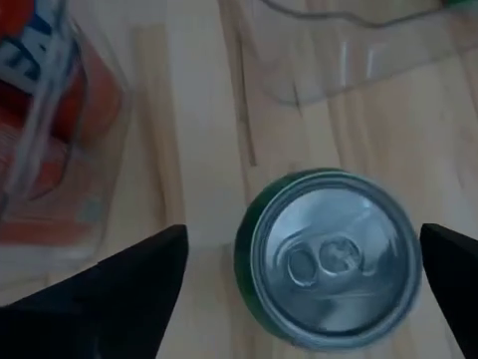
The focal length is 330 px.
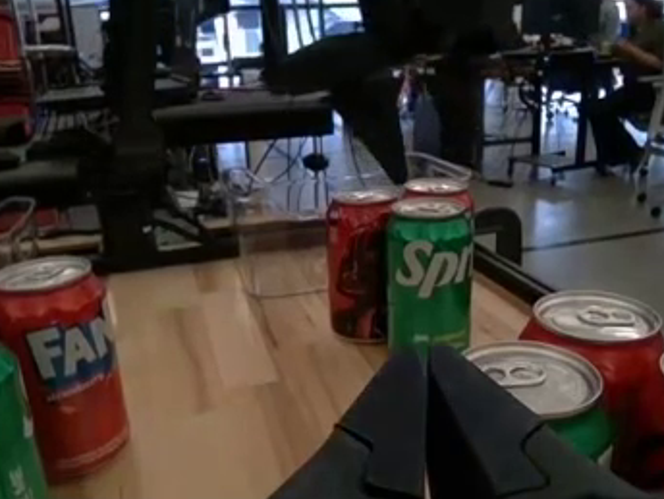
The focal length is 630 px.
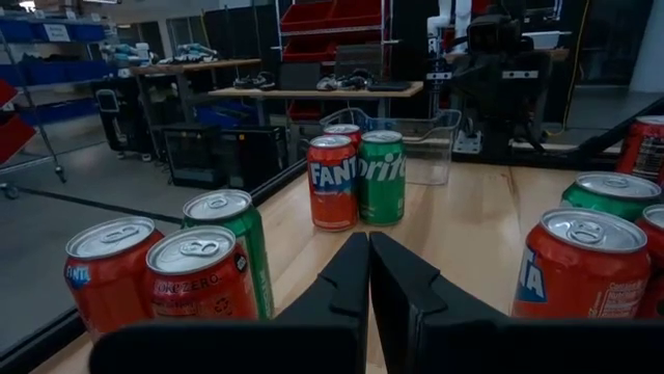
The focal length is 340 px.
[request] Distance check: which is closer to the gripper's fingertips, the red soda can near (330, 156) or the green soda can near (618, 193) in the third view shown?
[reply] green soda can
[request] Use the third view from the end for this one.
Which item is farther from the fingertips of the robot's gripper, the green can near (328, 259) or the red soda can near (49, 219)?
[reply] red soda can
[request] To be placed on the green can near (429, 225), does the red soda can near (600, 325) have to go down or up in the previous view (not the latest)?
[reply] up
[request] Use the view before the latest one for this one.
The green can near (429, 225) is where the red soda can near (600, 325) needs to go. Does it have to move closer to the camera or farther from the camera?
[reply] farther
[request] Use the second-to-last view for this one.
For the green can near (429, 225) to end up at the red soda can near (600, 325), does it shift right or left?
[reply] right
